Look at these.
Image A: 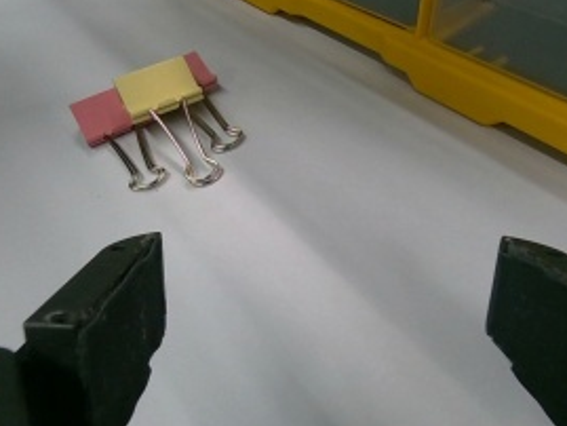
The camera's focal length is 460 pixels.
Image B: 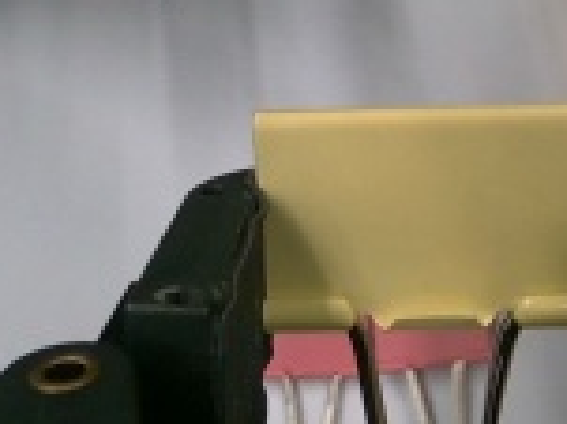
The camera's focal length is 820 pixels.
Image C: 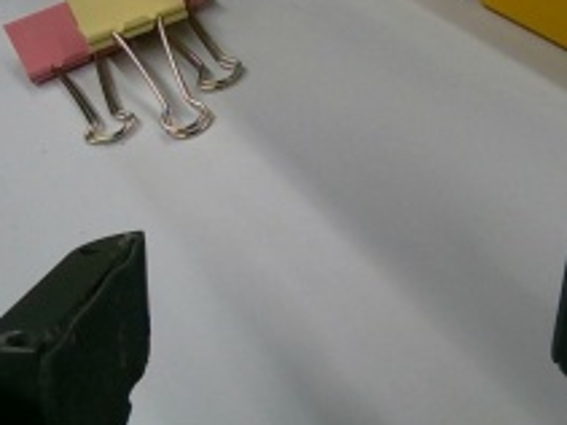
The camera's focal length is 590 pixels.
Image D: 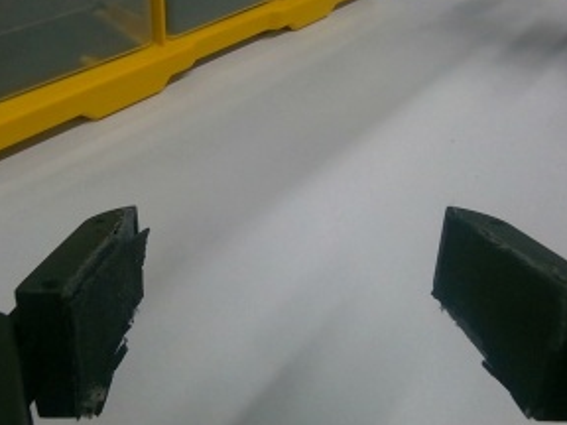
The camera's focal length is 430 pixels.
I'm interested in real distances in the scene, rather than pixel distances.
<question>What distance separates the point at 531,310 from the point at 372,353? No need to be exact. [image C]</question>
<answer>46 mm</answer>
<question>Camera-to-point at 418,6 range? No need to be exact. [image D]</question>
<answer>423 mm</answer>
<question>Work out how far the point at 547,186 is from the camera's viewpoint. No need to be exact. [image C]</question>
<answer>186 mm</answer>
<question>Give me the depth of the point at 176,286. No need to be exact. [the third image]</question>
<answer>184 mm</answer>
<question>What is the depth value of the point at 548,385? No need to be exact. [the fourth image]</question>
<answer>73 mm</answer>
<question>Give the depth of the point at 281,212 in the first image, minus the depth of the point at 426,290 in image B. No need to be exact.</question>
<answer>141 mm</answer>
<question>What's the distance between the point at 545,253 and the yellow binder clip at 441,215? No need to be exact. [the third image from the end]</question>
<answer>11 mm</answer>
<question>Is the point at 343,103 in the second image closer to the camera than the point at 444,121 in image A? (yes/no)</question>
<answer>no</answer>
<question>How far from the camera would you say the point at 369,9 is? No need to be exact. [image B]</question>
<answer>370 mm</answer>
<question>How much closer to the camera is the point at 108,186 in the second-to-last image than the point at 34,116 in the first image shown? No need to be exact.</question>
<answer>84 mm</answer>
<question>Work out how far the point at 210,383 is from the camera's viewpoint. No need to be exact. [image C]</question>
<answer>163 mm</answer>
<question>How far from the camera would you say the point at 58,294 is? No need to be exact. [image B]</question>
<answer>325 mm</answer>
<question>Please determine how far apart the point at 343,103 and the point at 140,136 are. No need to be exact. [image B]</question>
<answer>88 mm</answer>
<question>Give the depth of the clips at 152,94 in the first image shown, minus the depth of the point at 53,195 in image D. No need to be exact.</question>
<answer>46 mm</answer>
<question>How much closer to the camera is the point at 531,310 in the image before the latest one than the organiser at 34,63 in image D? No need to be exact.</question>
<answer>48 mm</answer>
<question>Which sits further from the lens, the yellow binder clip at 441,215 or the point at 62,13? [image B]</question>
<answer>the point at 62,13</answer>
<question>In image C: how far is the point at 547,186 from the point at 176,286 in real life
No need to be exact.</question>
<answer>122 mm</answer>
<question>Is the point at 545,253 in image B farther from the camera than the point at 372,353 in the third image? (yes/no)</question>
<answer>no</answer>
